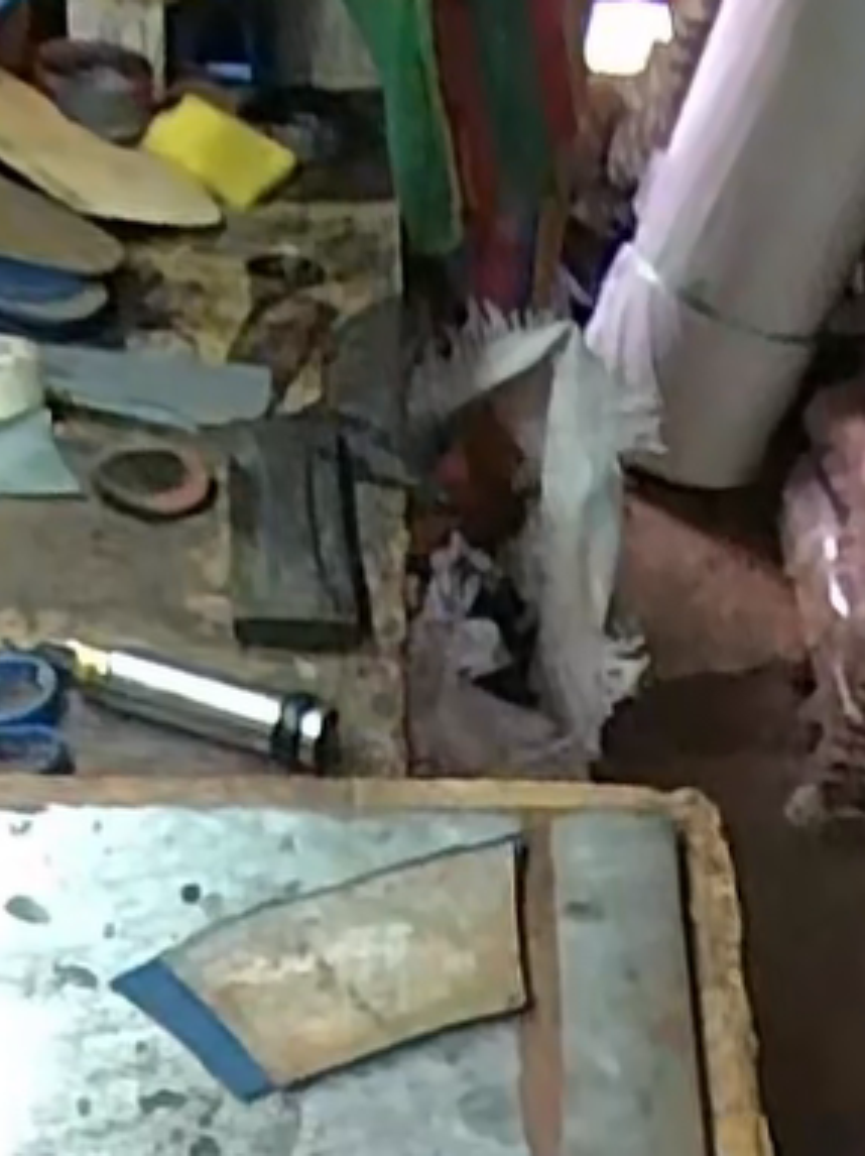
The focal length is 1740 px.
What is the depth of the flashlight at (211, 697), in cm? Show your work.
Edge pixels: (67, 671), (336, 738)
Physical size: about 10.7 cm
Apparent size = sqrt((336 - 67)^2 + (738 - 671)^2) = 277 px
Depth = focal length * physical size / apparent size = 1740 * 10.7 / 277 = 67.2 cm
